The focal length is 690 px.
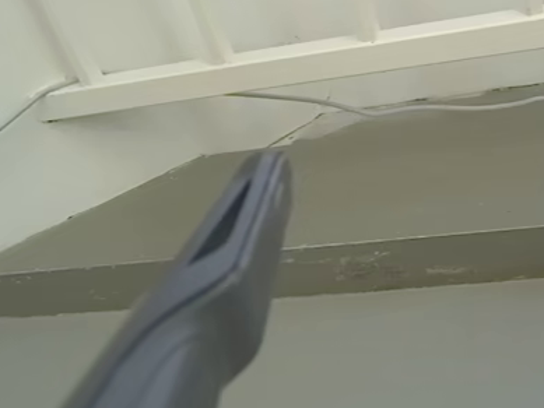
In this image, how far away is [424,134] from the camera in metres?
0.930

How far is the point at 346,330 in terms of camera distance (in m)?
0.787

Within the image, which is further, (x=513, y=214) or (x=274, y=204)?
(x=513, y=214)

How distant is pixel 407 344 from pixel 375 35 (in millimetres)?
348

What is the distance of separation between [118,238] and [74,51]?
25.3 centimetres

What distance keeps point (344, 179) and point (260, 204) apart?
810 mm

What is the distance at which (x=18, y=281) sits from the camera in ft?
3.247

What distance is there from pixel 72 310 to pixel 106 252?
0.104 m

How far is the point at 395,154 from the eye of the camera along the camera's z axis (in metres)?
0.912

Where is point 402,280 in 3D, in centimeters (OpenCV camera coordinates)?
(15.1, 8.9, 79.4)

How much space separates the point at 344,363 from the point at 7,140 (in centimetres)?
54.6

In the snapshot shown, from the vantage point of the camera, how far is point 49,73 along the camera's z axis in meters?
0.964

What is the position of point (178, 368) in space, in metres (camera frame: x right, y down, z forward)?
(-0.009, 0.017, 0.076)

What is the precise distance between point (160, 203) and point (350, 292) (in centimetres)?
33.0

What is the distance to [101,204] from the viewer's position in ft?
3.515

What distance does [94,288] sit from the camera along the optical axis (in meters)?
0.957

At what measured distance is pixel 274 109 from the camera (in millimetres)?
1076

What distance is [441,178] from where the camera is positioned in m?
0.832

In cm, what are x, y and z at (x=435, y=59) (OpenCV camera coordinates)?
(18.5, -16.4, 75.3)
